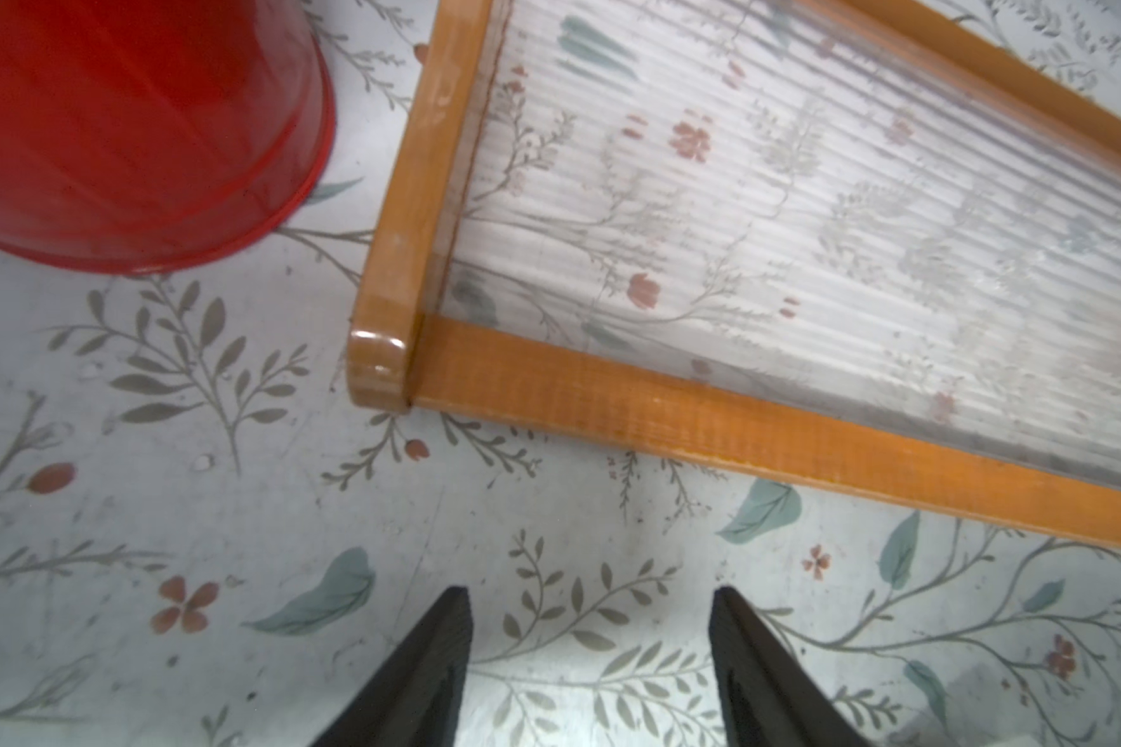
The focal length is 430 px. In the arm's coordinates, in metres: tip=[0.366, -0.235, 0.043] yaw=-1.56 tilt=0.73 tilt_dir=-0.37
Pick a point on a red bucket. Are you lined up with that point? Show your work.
Red bucket: at (144, 118)
Going straight down, the gripper lands at: (555, 575)
Error right in the image ≈ -0.085 m
Error up in the image ≈ 0.085 m
Image right, in the arm's axes = (cos(yaw), sin(yaw)) = (cos(-1.56), sin(-1.56)) = (0.011, -1.000)
Image up, in the arm's axes = (-sin(yaw), cos(yaw)) = (1.000, 0.011)
Move = error right * image right + error up * image up = -0.085 * (0.011, -1.000) + 0.085 * (1.000, 0.011) = (0.084, 0.086) m
Target = tip + move = (0.366, -0.235) + (0.084, 0.086) = (0.450, -0.149) m
Length of the move = sqrt(0.084^2 + 0.086^2) = 0.120 m
Lined up (within 0.02 m)? 0.120 >= 0.02, so no
